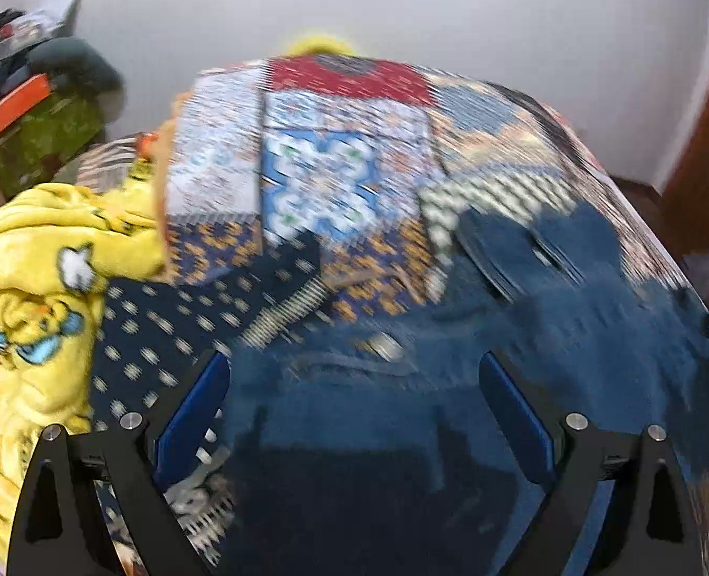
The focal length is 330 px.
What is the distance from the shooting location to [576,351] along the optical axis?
168mm

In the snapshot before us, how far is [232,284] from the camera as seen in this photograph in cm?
27.1

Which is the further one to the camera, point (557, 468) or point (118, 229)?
point (118, 229)

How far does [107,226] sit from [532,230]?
0.404 metres

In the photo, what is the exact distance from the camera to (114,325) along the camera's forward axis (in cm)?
20.6

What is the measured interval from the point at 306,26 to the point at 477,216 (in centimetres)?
102.4

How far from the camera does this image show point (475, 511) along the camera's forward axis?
13.3cm

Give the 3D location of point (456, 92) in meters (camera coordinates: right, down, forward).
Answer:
(0.154, -0.289, 0.402)

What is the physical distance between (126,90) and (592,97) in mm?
2030

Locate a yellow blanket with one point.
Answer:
(37,304)

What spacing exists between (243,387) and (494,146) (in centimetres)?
36.9

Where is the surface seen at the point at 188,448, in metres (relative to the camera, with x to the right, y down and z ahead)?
(-0.045, 0.045, 0.073)

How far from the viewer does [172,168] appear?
0.885 feet

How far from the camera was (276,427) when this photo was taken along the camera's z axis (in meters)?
0.158

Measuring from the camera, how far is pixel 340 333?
19.7 centimetres

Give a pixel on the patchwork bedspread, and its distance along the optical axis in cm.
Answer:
[342,166], 33.3 cm

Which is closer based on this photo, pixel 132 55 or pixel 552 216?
pixel 552 216

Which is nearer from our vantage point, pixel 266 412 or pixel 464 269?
pixel 266 412

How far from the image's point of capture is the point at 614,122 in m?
1.079
